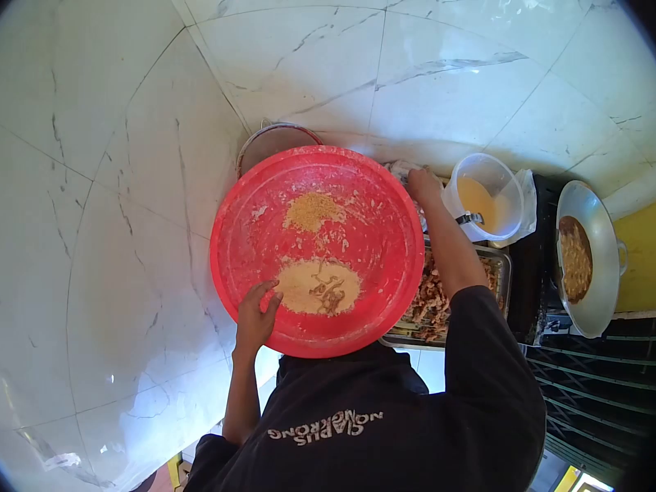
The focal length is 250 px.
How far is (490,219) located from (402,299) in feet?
1.108

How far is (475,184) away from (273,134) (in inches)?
21.66

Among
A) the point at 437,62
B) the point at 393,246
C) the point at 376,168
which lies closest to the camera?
the point at 437,62

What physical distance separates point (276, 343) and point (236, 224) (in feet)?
0.935

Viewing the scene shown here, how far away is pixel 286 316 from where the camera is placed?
60.0 centimetres

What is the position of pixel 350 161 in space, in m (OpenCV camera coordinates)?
(0.050, -0.185, 0.527)

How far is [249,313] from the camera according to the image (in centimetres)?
40.7

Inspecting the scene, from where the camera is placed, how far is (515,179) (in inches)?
18.98

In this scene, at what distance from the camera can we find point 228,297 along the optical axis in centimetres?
49.1

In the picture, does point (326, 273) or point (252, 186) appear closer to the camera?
point (252, 186)

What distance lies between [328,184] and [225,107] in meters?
0.315

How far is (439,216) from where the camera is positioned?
16.50 inches

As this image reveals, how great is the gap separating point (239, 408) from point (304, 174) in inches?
20.94

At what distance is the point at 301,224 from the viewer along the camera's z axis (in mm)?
661

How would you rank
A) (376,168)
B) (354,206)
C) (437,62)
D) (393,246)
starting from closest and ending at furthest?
(437,62), (376,168), (393,246), (354,206)

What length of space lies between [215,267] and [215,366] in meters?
0.282

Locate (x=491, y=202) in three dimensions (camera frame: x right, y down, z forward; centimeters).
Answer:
(44.0, -11.5, 56.7)

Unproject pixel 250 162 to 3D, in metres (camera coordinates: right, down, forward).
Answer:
(-0.208, -0.227, 0.634)

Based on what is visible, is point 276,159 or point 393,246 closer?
point 276,159

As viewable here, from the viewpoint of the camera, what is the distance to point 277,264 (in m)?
0.650

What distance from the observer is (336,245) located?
64.8cm

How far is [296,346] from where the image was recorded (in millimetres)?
469

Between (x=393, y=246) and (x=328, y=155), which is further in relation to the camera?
(x=393, y=246)
